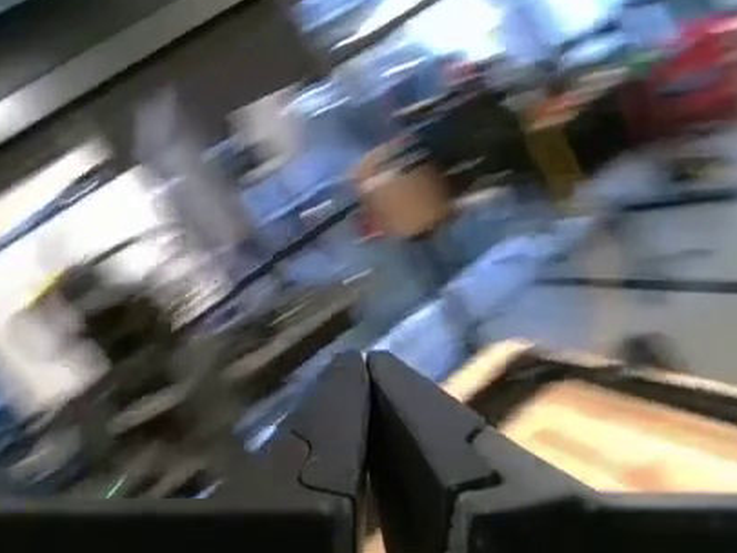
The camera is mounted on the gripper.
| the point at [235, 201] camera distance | 1.090 m |
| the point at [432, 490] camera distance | 0.064 m |
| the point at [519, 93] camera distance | 2.488 m |
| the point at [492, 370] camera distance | 0.825 m |
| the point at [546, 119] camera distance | 2.604 m |
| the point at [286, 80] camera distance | 3.460 m |
